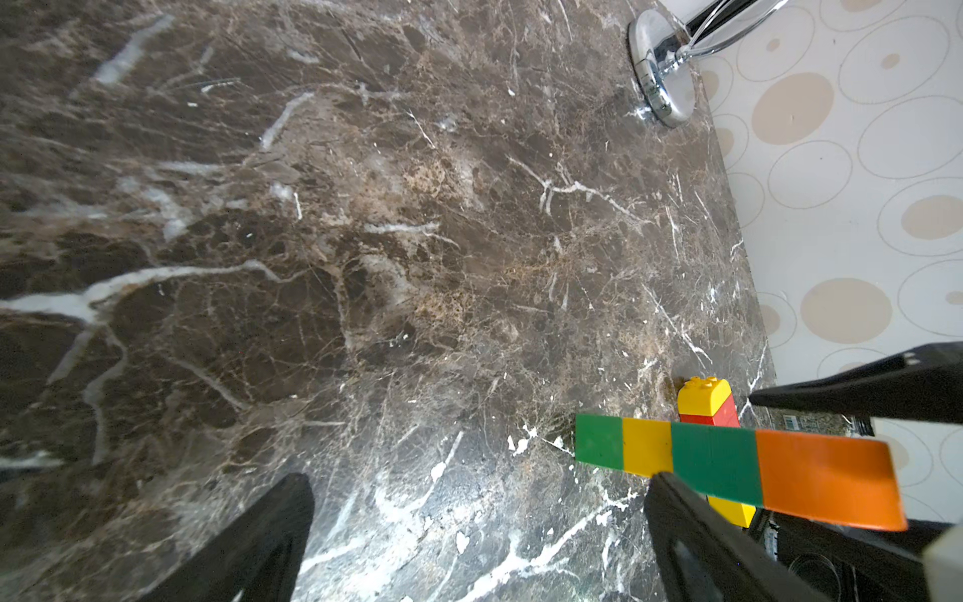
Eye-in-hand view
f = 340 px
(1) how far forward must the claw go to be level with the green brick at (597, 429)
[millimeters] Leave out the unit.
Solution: 109
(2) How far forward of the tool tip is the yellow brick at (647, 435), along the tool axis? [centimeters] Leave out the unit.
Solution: 8.4
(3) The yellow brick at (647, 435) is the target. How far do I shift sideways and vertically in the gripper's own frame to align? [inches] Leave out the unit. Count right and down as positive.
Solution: [4.0, 2.8]
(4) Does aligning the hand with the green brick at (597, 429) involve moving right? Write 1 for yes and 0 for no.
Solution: 1
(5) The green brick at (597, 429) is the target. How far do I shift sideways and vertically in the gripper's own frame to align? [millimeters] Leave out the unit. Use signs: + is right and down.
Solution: [84, 92]
